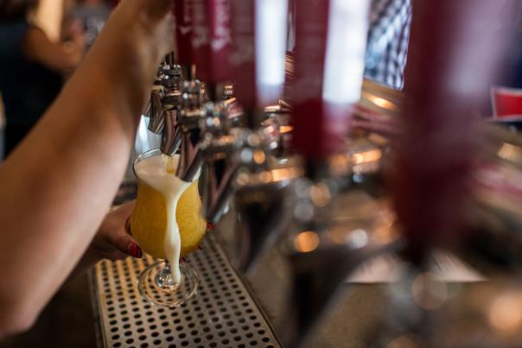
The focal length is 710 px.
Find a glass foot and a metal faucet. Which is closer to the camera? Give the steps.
Glass foot: at (165, 285), depth ≈ 95.6 cm
Metal faucet: at (166, 106), depth ≈ 70.0 cm
Comparison: 70.0 < 95.6
Answer: metal faucet
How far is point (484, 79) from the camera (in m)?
0.497
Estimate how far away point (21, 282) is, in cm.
68.3
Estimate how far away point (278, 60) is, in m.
0.591
